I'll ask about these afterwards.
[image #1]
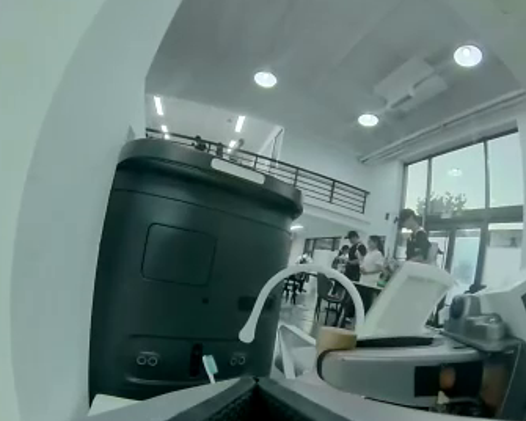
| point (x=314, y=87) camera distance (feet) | 17 |
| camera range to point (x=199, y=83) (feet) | 17 |
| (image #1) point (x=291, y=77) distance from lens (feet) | 16 |
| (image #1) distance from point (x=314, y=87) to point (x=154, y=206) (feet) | 18 |
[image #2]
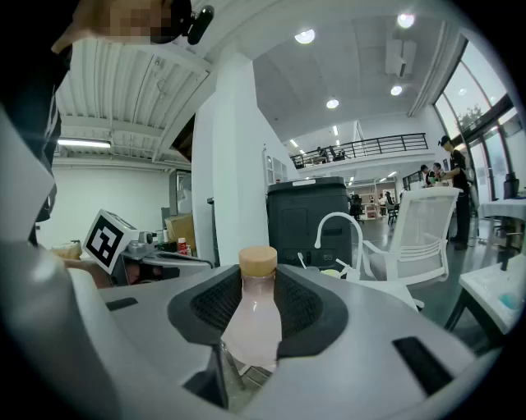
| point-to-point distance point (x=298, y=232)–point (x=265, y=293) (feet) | 2 |
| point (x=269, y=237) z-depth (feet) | 3 |
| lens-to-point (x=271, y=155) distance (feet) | 8 |
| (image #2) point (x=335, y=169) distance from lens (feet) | 16 |
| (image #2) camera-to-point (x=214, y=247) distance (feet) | 4 |
